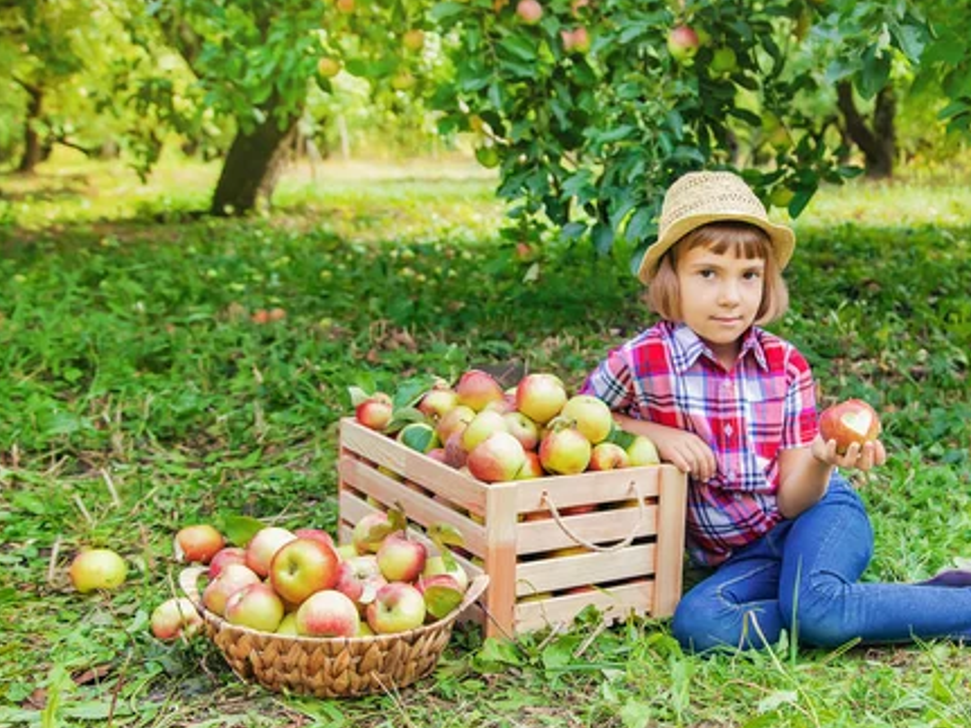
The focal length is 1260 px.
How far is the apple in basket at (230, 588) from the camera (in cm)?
255.1
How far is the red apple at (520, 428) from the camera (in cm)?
286.5
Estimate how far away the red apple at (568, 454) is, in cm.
278.3
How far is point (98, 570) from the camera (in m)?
3.05
